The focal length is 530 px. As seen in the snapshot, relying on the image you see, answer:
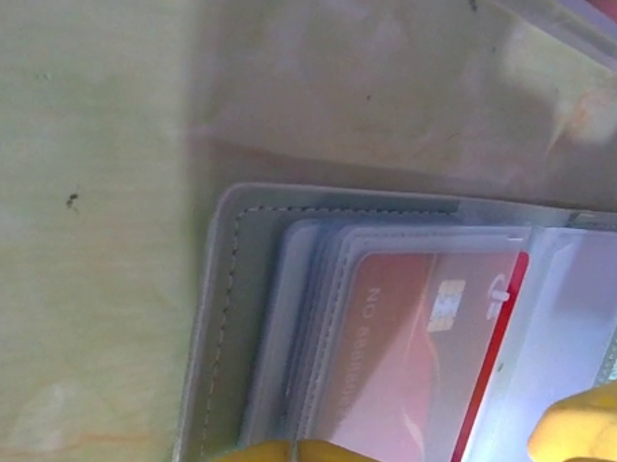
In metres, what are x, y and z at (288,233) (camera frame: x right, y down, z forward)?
(-0.003, 0.001, 0.085)

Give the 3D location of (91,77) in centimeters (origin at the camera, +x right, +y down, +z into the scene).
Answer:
(-2.7, -1.9, 6.6)

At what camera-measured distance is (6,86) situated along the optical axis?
0.061 metres

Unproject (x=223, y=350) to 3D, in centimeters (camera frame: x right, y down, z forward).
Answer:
(-1.4, 2.0, 8.9)

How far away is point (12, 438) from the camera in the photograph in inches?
2.87

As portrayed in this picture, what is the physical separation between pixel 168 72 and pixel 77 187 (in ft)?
0.064

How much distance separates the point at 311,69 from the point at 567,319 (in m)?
0.109

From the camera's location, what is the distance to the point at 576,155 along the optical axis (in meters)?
0.139

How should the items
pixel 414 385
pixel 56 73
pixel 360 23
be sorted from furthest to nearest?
pixel 414 385
pixel 360 23
pixel 56 73

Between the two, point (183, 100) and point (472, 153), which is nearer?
point (183, 100)

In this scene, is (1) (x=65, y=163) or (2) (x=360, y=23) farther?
(2) (x=360, y=23)

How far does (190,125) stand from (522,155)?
0.271 ft

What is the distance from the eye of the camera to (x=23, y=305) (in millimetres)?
69

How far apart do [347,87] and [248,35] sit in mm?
20

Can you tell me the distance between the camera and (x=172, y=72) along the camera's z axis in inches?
2.84

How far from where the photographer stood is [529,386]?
14.8cm

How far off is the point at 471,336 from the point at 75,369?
81mm

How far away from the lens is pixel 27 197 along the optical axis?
0.215 feet

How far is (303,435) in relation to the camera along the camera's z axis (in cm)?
9.2

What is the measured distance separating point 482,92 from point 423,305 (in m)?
0.045

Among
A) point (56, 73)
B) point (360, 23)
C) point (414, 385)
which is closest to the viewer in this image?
point (56, 73)

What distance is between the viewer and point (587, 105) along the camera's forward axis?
13.5cm
